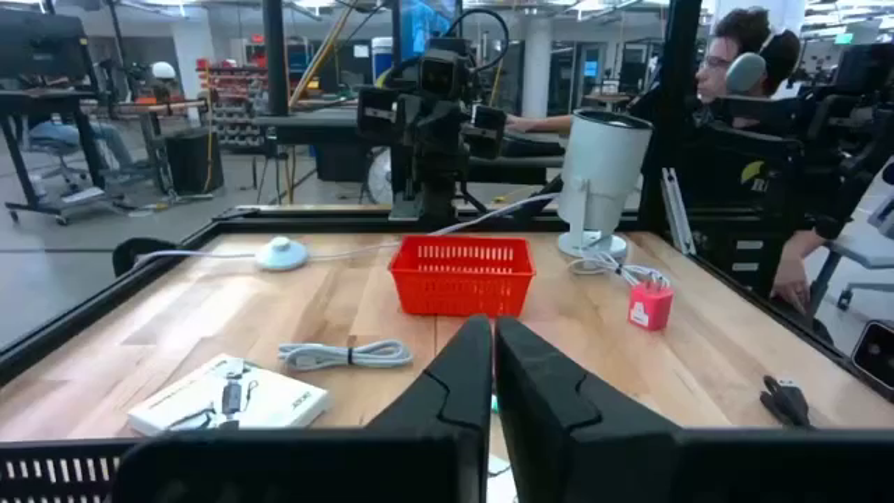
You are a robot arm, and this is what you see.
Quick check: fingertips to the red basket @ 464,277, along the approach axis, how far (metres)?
roughly 0.357 m
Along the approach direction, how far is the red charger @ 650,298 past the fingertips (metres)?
roughly 0.336 m
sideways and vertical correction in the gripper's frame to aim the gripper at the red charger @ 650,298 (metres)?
right by 0.199 m / down by 0.150 m
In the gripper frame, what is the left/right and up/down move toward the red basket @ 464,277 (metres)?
right by 0.003 m / down by 0.135 m
